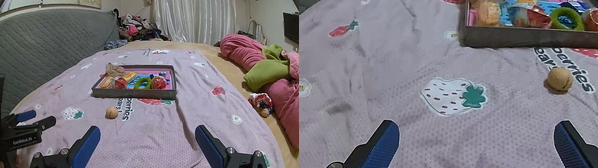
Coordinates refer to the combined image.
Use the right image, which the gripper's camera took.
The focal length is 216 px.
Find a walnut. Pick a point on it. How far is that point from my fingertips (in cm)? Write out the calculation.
Where the fingertips would meet: pixel (478, 119), depth ≈ 13.1 cm
Walnut: pixel (558, 79), depth ≈ 25.2 cm
Ahead = object depth - fingertip depth = 25.2 - 13.1 = 12.1 cm
Right of the fingertips ≈ 9.9 cm
Down from the fingertips ≈ -1.5 cm
Total distance = √(ahead² + right² + down²) = √(12.1² + 9.9² + (-1.5)²) = 15.7 cm
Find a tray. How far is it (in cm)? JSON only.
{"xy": [545, 38], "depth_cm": 33.9}
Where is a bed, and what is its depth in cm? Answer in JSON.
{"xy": [446, 138], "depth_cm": 20.1}
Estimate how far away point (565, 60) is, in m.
0.318
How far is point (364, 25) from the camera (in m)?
0.367
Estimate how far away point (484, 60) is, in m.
0.309
